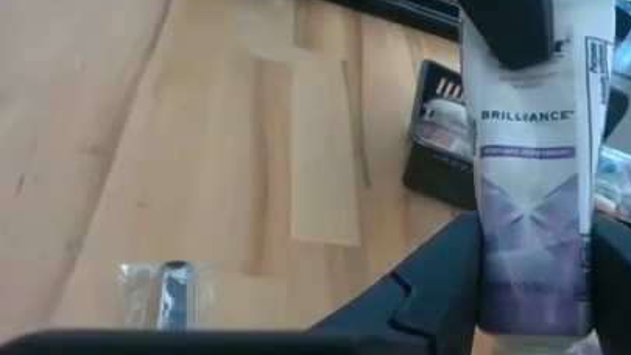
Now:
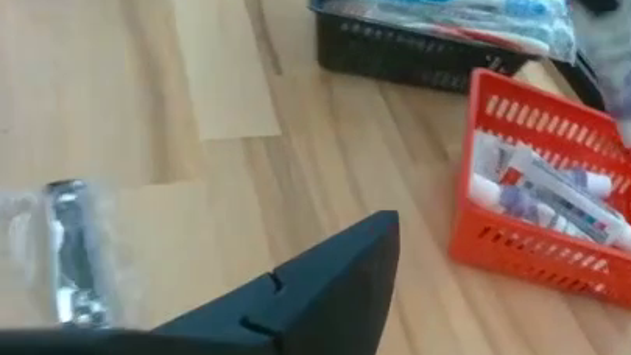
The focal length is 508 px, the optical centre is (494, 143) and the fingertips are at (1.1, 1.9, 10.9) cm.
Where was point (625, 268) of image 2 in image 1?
out of view
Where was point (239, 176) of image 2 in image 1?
[317, 282]
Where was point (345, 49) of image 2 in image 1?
[429, 174]
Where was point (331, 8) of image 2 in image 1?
[425, 137]
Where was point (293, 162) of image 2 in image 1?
[365, 274]
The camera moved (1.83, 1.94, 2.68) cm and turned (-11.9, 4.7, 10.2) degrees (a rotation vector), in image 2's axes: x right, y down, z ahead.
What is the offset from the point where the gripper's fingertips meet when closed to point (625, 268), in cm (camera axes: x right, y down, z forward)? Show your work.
Match in image 1: out of view, so can't triangulate
Depth by eye ≈ 25.5 cm
Right of the camera = (x − centre x) × depth / focal length = (625 − 494) × 25.5 / 508 = 6.6 cm
Down from the camera = (y − centre y) × depth / focal length = (268 − 143) × 25.5 / 508 = 6.3 cm
From the fingertips = (right, down, depth) − fingertips = (6.6, 6.3, 25.5) − (1.1, 1.9, 10.9) = (5.5, 4.4, 14.6) cm
Would the fingertips close on that exact spot? no
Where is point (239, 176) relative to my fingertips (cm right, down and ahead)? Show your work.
Match in image 1: (317, 282)
Lens distortion: small
With the camera's turn undone = (317, 282) rotated by (11.9, -4.7, -10.2) degrees = (295, 208)
Disparity in x = 295 − 239 = 56 px
Pixels from centre = 295 − 494 = -199 px
Depth = (focal length × move right − pixels from centre × move ahead) / disparity = (508 × 1.83 − (-199) × 2.68) / 56 = (929.64 − (-533.32)) / 56 = 1462.96 / 56 = 26.1 cm
Right of the camera = (x − centre x) × depth / focal length = (239 − 494) × 26.1 / 508 = -13.1 cm
Down from the camera = (y − centre y) × depth / focal length = (176 − 143) × 26.1 / 508 = 1.7 cm
From the fingertips = (right, down, depth) − fingertips = (-13.1, 1.7, 26.1) − (1.1, 1.9, 10.9) = (-14.2, -0.2, 15.2) cm
Would the fingertips close on that exact spot? no
